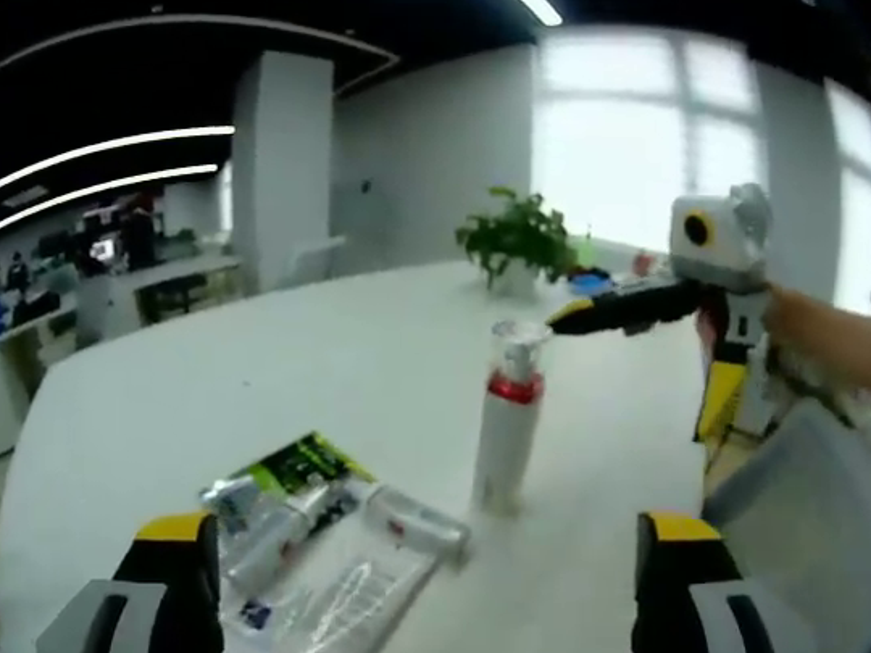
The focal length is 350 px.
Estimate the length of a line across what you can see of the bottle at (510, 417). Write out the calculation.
Actual size ≈ 4.1 cm
Endpoints: (482, 414), (536, 421)
Size in the image = √((536 − 482)² + (421 − 414)²) = 54 px
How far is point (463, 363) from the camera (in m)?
0.580
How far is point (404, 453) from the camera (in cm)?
36.6
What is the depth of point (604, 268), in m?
2.131
